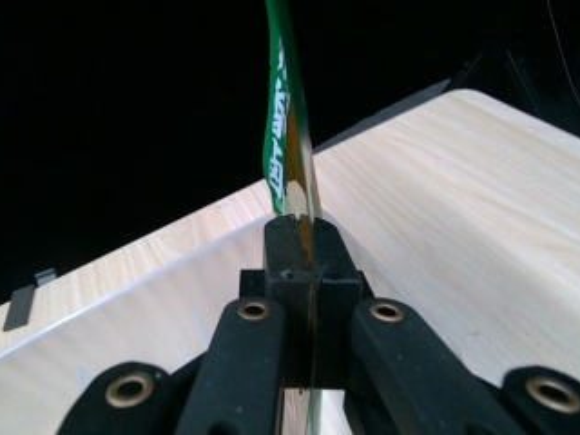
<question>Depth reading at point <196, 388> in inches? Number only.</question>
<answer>2.1</answer>
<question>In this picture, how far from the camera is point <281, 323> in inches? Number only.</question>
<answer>2.7</answer>
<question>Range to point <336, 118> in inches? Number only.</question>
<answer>47.6</answer>
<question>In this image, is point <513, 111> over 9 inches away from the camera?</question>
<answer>Yes.</answer>
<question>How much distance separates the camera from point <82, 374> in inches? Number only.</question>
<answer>9.1</answer>
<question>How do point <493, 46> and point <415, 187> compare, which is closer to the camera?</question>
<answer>point <415, 187></answer>
